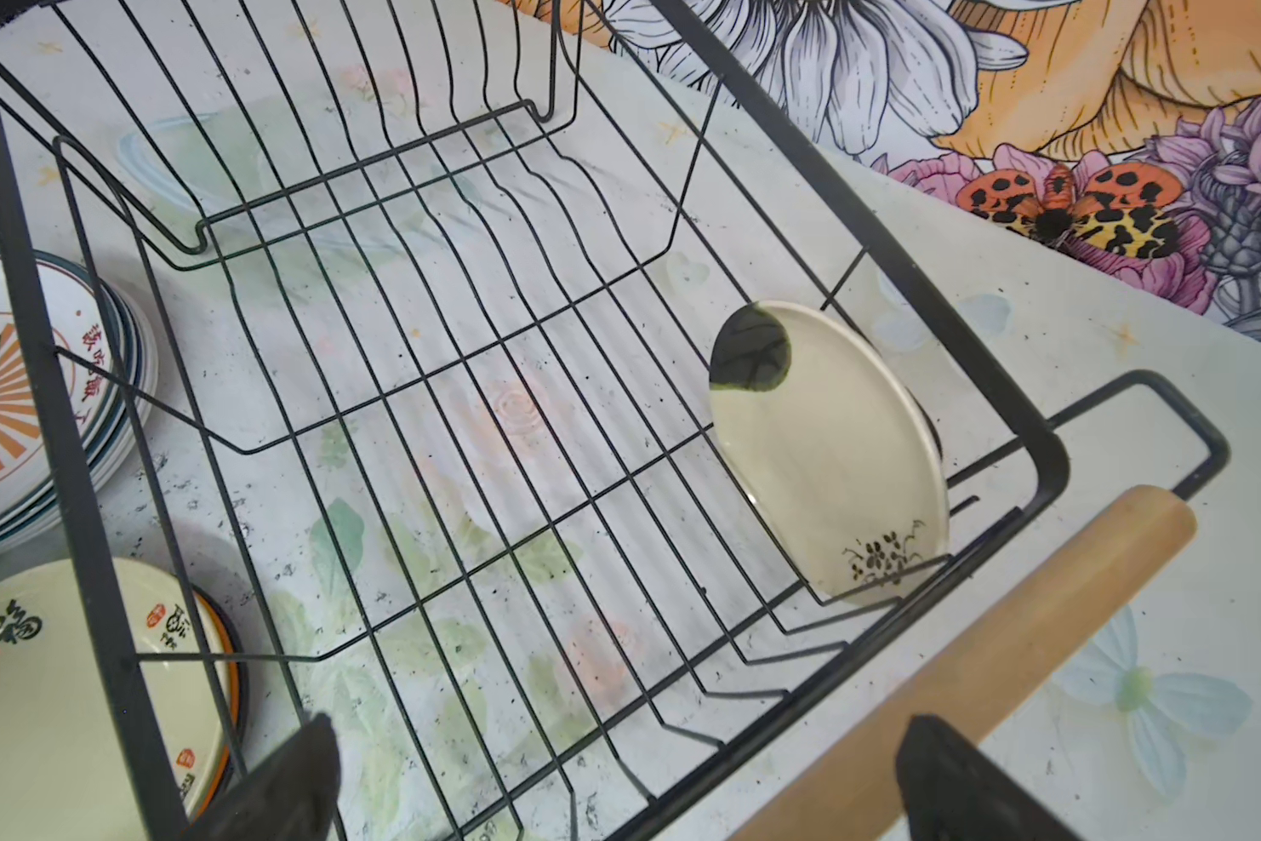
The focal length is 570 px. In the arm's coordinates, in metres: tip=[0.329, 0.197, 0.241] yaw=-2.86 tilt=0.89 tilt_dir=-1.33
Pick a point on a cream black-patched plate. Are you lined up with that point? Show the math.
Cream black-patched plate: pixel (827, 449)
Where the gripper would land, going straight down: (591, 714)
Error right in the image ≈ 0.115 m
Error up in the image ≈ 0.112 m
Image right, in the arm's axes = (cos(yaw), sin(yaw)) = (cos(-2.86), sin(-2.86)) = (-0.961, -0.278)
Image up, in the arm's axes = (-sin(yaw), cos(yaw)) = (0.278, -0.961)
Move = error right * image right + error up * image up = 0.115 * (-0.961, -0.278) + 0.112 * (0.278, -0.961) = (-0.079, -0.140) m
New position = tip + move = (0.329, 0.197) + (-0.079, -0.140) = (0.250, 0.057) m
Distance to move = sqrt((-0.079)^2 + (-0.140)^2) = 0.161 m
Lined up (within 0.02 m)? 0.161 >= 0.02, so no
